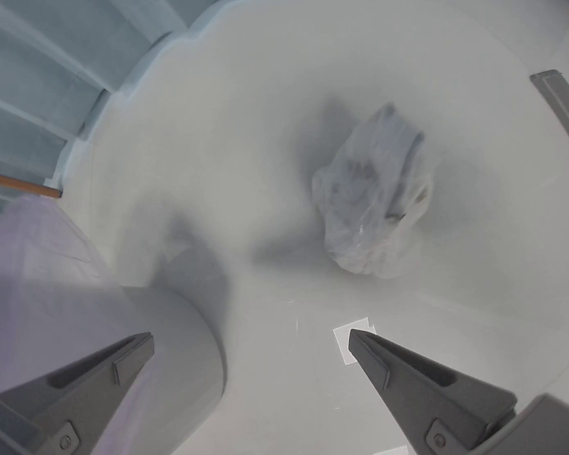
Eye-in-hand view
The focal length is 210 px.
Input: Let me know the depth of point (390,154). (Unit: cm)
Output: The depth is 11.3cm.
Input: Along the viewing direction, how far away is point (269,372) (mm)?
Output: It's roughly 186mm from the lens.
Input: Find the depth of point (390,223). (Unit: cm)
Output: Depth: 12.3cm.
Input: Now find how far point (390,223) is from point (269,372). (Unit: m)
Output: About 0.178m.
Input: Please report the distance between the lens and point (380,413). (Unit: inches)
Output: Approximately 5.9in.
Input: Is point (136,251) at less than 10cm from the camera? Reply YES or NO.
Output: NO.
